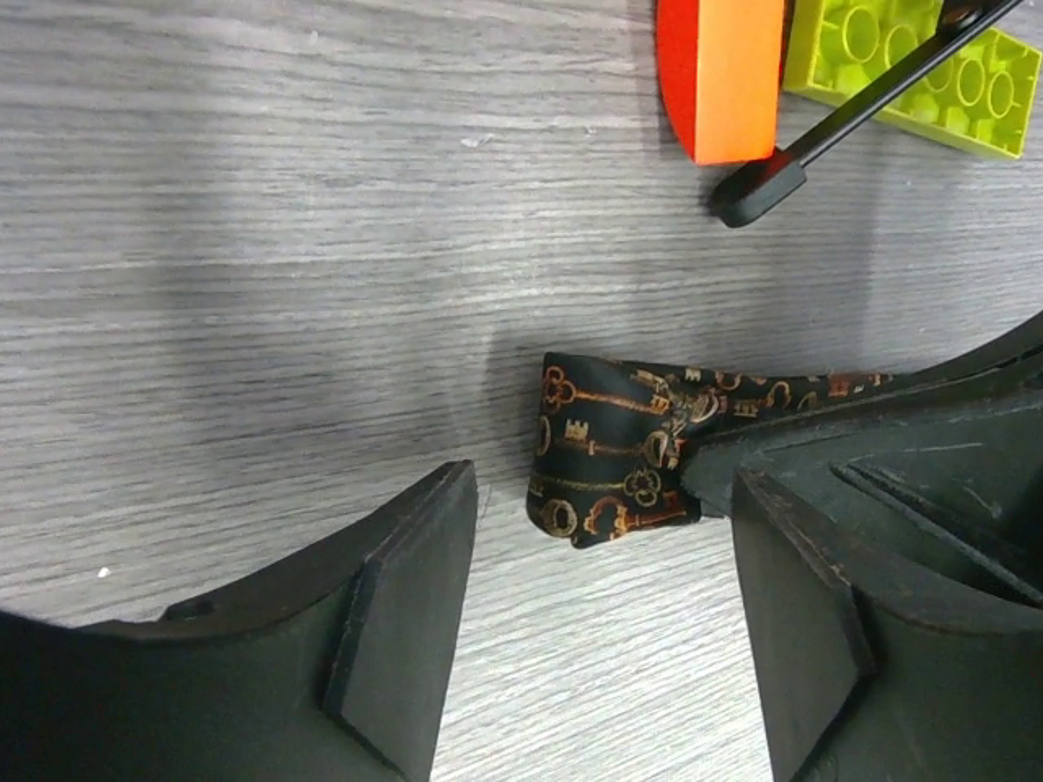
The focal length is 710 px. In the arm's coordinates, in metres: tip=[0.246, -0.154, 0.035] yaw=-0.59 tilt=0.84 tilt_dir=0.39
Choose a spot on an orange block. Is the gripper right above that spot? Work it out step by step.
Orange block: pixel (716, 96)
Going straight down, the gripper lands at: (581, 470)
Error right in the picture: about 0.034 m
Error up in the picture: about 0.080 m
Picture right, in the arm's axes = (cos(yaw), sin(yaw)) = (cos(-0.59), sin(-0.59)) = (0.831, -0.556)
Picture up, in the arm's axes = (-sin(yaw), cos(yaw)) = (0.556, 0.831)
Move = error right * picture right + error up * picture up = 0.034 * (0.831, -0.556) + 0.080 * (0.556, 0.831) = (0.073, 0.048) m
Goal = tip + move = (0.246, -0.154) + (0.073, 0.048) = (0.319, -0.106) m
Distance to move = sqrt(0.073^2 + 0.048^2) = 0.087 m
Lined up (within 0.02 m)? 0.087 >= 0.02, so no
